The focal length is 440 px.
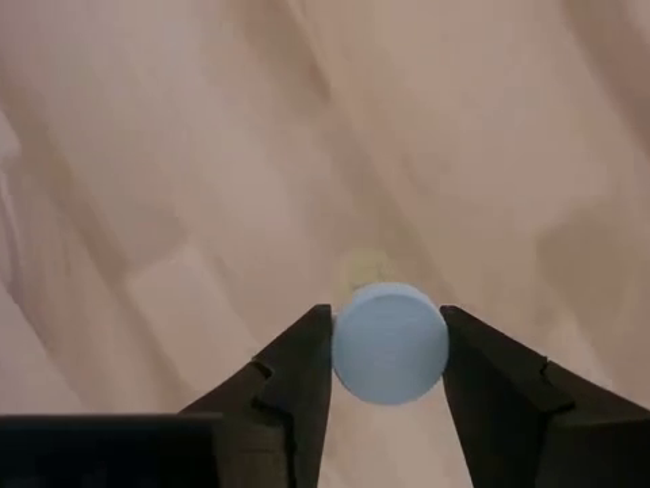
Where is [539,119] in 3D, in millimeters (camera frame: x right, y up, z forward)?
(99, 57, 197)

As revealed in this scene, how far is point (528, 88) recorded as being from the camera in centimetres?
19.6

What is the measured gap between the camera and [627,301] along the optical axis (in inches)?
7.85

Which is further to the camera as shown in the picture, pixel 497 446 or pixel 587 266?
pixel 587 266

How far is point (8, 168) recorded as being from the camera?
0.216 meters

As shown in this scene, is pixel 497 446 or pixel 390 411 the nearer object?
pixel 497 446

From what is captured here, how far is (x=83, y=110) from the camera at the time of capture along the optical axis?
212 millimetres

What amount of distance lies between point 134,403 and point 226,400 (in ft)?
0.605

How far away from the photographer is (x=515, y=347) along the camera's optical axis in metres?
0.078

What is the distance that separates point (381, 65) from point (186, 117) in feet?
0.307

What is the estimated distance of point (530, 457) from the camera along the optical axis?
2.39 inches

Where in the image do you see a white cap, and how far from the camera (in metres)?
(389, 340), 0.092 metres

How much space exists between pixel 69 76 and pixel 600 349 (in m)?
0.282

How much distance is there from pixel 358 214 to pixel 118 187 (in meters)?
0.114

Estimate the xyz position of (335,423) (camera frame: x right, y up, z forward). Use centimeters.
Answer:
(0.5, -8.7, 21.2)

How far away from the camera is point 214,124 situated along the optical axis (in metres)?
0.208

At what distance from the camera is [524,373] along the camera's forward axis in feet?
0.221
